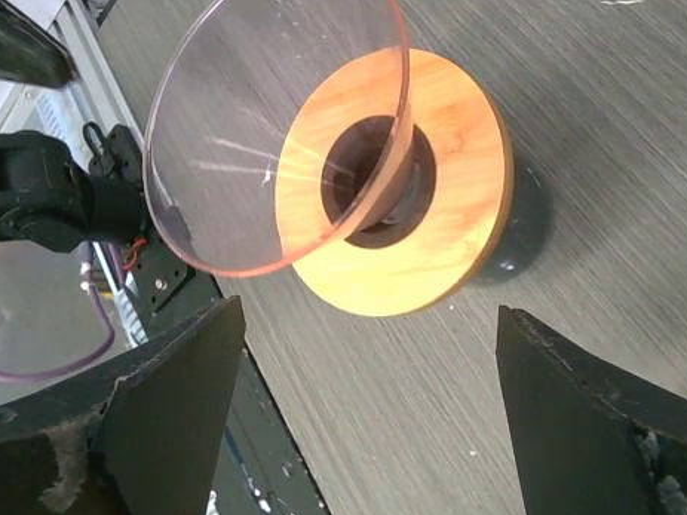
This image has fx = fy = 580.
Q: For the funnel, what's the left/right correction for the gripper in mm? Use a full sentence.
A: The arm's lateral step to align the jaws with the funnel is 57 mm left.
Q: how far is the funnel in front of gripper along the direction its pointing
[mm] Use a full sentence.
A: The forward distance from the fingertips along the approach axis to the funnel is 110 mm.
